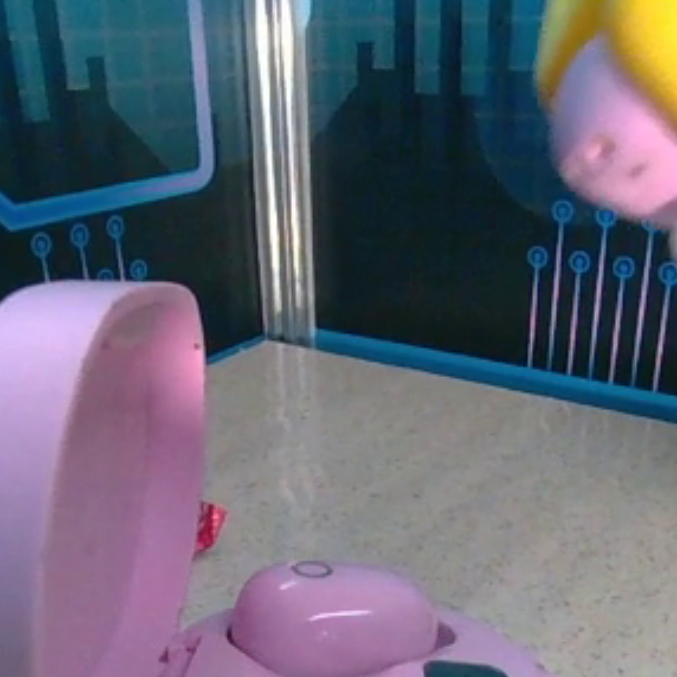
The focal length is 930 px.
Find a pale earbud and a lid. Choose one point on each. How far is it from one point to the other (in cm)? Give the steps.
Pale earbud: pixel (308, 619), depth ≈ 8.8 cm
Lid: pixel (60, 427), depth ≈ 5.3 cm
Offset across the image ≈ 2.1 cm
Depth offset = 8.8 - 5.3 = 3.5 cm
Straight-line distance = sqrt(offset across the image^2 + depth offset^2) = sqrt(2.1^2 + 3.5^2) = 4.1 cm
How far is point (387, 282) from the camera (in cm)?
86.2
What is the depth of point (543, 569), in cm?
49.6
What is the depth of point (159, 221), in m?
0.780
